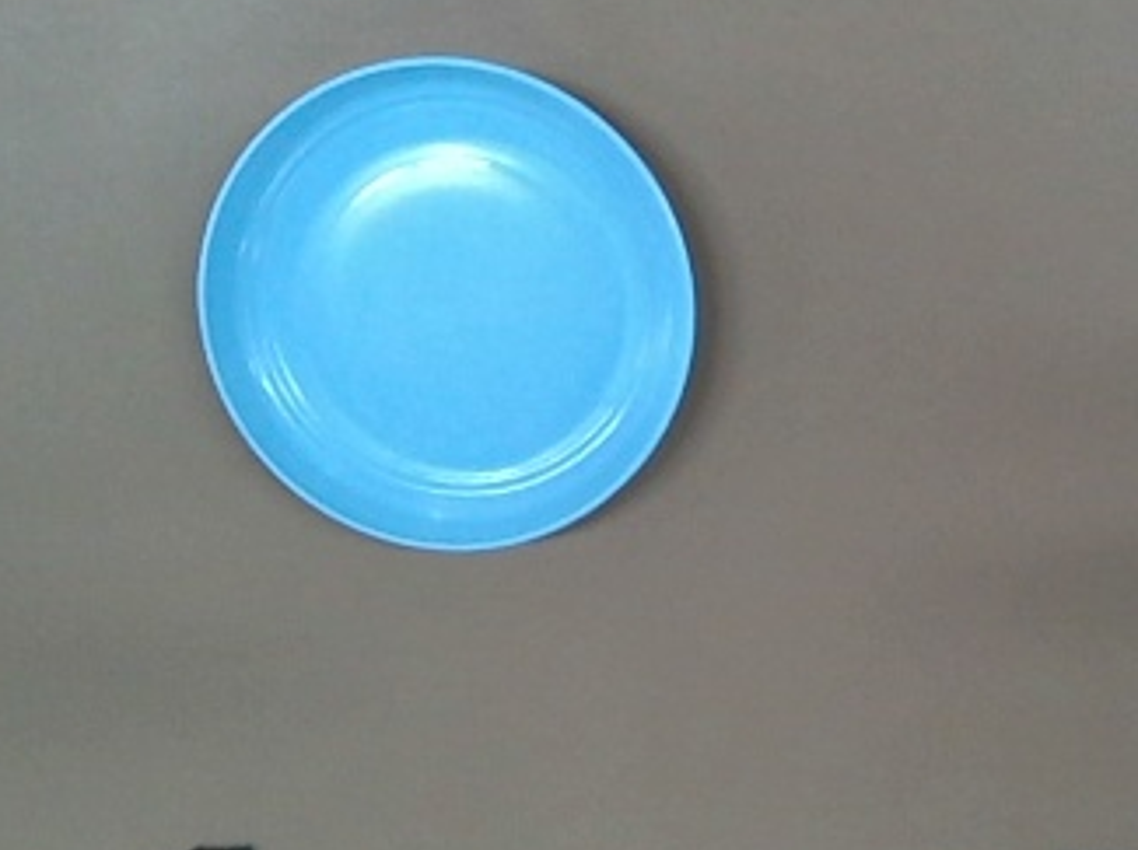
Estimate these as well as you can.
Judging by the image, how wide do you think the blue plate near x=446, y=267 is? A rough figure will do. 197 mm
